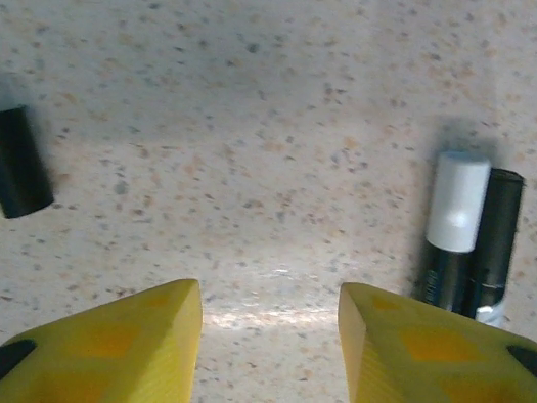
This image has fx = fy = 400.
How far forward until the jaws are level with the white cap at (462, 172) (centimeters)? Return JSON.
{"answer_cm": 4.3}
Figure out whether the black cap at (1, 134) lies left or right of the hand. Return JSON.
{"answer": "left"}
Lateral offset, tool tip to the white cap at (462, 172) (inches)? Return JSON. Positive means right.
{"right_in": 2.4}
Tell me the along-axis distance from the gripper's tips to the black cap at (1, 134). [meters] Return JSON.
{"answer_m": 0.035}
